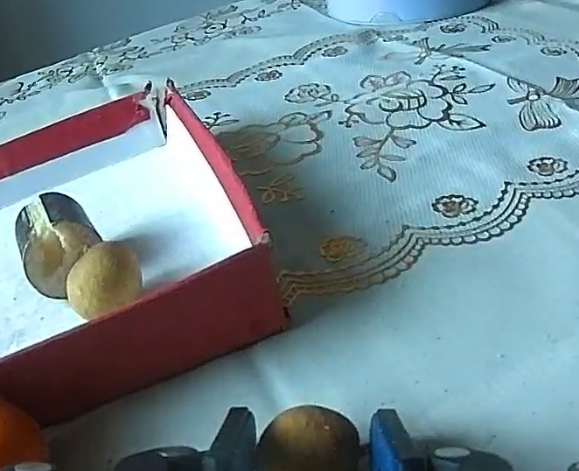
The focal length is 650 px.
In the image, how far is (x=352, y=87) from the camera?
40.2 centimetres

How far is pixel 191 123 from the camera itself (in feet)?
0.992

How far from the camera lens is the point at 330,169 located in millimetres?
309

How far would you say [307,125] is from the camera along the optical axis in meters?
0.355

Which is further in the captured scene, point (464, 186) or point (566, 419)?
point (464, 186)

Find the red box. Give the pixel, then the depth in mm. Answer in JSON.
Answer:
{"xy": [122, 358], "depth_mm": 192}

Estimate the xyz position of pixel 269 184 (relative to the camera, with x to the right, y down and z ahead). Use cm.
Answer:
(-0.9, -2.4, 30.8)

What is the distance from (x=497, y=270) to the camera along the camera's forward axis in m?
0.221

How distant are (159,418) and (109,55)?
483 mm

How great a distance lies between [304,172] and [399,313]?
0.116 m

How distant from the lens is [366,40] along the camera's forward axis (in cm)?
47.5

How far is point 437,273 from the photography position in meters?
0.226

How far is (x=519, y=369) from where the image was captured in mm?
180

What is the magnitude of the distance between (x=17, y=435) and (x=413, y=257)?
150mm

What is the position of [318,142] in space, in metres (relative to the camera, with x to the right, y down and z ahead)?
(0.015, -0.048, 0.336)

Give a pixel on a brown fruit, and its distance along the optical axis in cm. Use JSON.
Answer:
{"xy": [308, 456], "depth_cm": 13.8}

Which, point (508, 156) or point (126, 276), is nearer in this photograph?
point (126, 276)

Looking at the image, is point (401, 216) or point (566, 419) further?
point (401, 216)

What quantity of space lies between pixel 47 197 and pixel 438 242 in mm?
161
